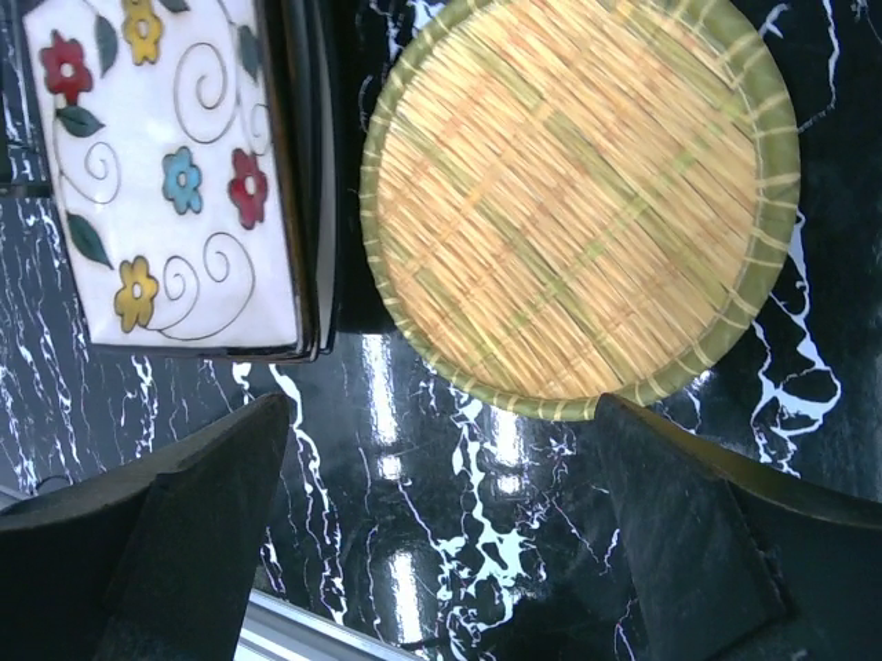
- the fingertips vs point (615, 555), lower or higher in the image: higher
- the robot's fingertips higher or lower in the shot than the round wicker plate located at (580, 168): lower
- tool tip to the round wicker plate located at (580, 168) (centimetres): 12
